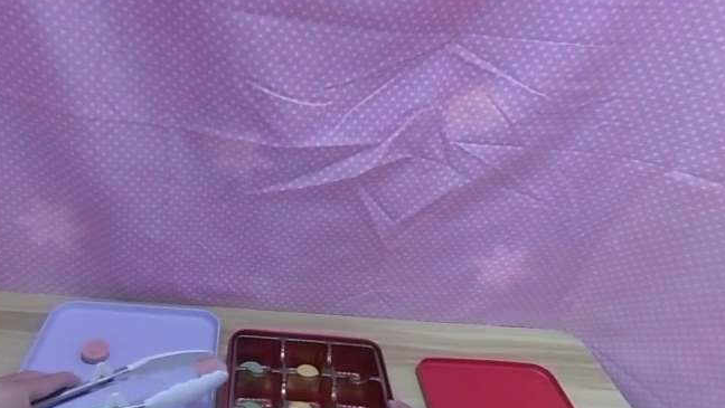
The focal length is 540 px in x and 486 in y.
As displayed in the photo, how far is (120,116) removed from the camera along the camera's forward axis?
1.882 feet

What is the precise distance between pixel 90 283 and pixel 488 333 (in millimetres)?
578

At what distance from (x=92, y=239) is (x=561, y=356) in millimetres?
664

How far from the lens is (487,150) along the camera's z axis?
686 millimetres

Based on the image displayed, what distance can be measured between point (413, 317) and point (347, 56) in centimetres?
43.1

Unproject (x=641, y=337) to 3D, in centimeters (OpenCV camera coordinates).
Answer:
(36.9, 19.9, 77.4)

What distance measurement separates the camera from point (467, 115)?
0.671 meters

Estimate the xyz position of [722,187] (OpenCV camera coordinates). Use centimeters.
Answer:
(39.3, -1.8, 66.6)

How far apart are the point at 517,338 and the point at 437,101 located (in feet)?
1.353

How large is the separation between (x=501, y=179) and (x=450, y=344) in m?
0.259

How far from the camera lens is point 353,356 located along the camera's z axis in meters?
0.685

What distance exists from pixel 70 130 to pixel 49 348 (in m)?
0.287

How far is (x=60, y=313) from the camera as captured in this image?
25.00 inches

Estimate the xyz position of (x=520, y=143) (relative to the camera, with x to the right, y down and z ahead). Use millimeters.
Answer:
(187, -79, 690)

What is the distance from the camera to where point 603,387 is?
0.744 m

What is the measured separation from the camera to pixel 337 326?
755 millimetres

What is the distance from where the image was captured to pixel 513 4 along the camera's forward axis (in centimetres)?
62.1

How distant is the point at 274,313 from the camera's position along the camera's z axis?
749 millimetres
